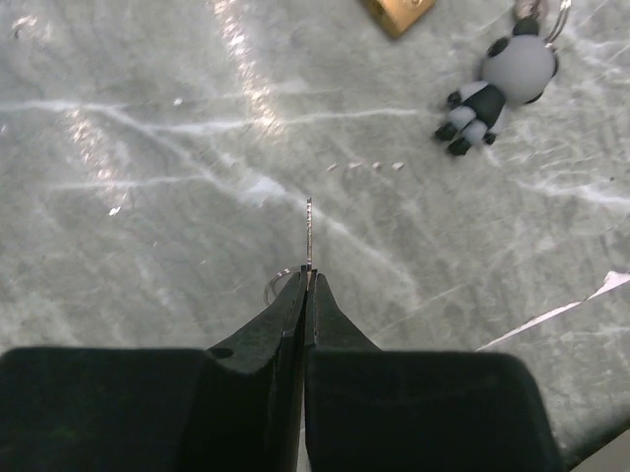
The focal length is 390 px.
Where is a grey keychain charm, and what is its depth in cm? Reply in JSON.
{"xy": [522, 63], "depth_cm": 15.3}
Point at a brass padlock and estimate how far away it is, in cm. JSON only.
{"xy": [395, 15], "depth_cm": 15.1}
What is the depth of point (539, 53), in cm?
15.3
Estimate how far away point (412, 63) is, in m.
0.165
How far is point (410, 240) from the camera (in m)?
0.178
